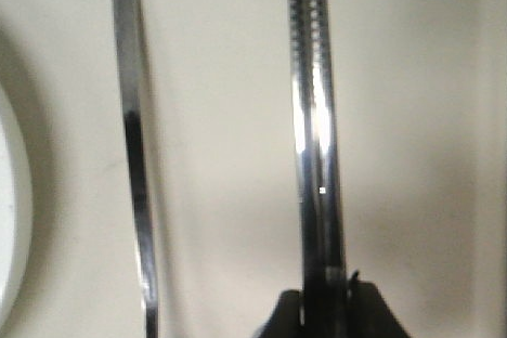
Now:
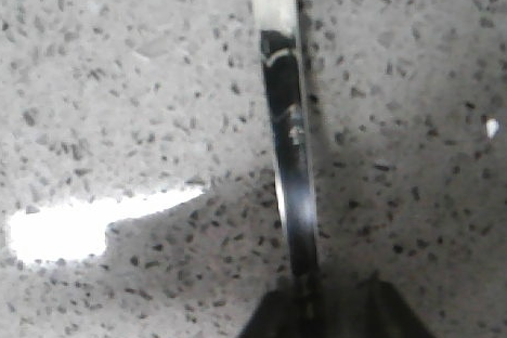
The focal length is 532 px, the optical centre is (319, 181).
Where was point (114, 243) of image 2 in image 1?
out of view
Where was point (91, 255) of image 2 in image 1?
out of view
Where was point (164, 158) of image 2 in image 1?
out of view
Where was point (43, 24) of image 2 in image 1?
out of view
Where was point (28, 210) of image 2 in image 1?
out of view
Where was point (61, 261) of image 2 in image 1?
out of view
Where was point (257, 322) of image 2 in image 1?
on the gripper
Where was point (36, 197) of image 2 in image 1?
out of view
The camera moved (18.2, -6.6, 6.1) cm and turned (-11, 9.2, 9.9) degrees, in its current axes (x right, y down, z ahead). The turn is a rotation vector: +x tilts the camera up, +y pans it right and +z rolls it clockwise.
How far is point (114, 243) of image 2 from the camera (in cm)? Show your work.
Same point in image 1: out of view, so can't triangulate
Depth: about 11.9 cm
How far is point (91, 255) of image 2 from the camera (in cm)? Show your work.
Same point in image 1: out of view, so can't triangulate
Depth: about 12.0 cm
